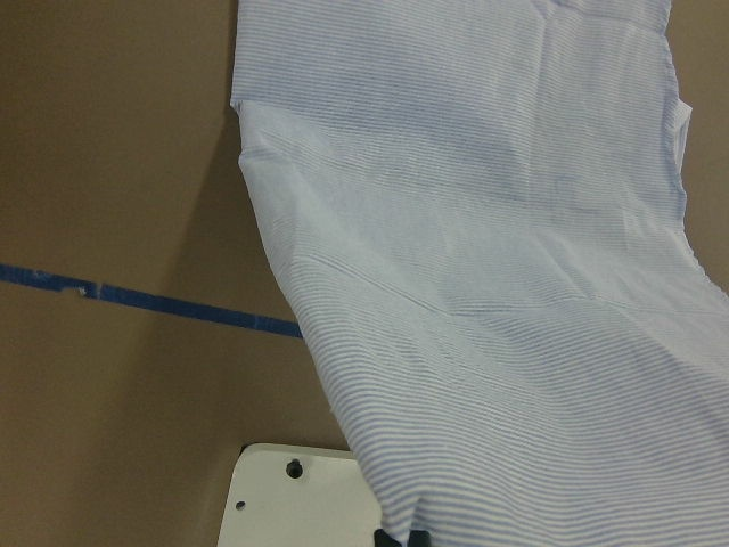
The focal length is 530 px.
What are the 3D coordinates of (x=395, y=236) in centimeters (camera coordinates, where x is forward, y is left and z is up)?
(33.8, -2.0, 2.6)

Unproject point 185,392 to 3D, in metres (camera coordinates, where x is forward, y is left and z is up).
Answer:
(0.350, 0.119, -0.076)

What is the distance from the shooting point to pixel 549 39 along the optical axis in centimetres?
39.7

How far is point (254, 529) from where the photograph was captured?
0.37 metres

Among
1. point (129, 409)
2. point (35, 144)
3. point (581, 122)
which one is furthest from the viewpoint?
point (581, 122)

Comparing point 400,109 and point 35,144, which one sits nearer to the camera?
point 35,144

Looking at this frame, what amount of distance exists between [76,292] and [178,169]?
0.321ft

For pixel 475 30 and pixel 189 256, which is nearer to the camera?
pixel 189 256

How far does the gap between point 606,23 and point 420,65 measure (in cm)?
16.6

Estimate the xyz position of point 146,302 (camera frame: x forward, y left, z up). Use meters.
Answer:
(0.338, 0.139, -0.016)

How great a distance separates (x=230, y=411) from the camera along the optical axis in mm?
360

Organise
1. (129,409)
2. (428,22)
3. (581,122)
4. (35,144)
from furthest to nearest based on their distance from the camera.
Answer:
(581,122) → (428,22) → (129,409) → (35,144)

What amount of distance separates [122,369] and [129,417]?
32 millimetres

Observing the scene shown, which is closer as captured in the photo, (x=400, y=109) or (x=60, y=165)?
(x=60, y=165)

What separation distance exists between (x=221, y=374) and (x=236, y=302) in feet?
0.16

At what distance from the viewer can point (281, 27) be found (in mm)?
337

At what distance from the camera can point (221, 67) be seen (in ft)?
1.10

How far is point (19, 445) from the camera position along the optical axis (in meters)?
0.33

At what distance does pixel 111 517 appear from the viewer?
34.5 cm

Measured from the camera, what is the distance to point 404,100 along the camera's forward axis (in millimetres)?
362

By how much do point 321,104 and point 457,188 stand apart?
0.11 m

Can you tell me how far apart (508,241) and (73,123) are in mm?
291

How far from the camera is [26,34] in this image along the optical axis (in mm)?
304
